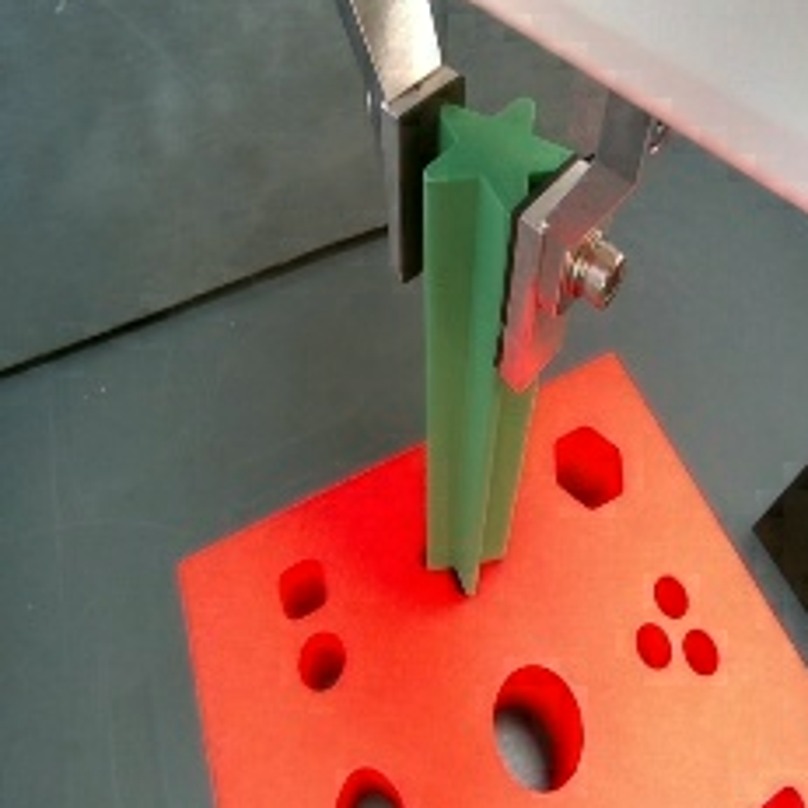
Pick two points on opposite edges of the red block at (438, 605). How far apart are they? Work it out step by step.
Real span ≈ 24.7 cm
Edges: (187, 605), (764, 605)
Apparent span = 764 − 187 = 577 px
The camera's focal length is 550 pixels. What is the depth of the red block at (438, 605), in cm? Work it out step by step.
Depth = focal length × real span / apparent span = 550 × 24.7 / 577 = 23.5 cm
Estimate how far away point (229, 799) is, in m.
0.20
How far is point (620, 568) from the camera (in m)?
0.24
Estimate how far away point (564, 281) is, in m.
0.11
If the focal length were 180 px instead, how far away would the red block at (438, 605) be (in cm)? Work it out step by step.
Depth = focal length × real span / apparent span = 180 × 24.7 / 577 = 7.7 cm
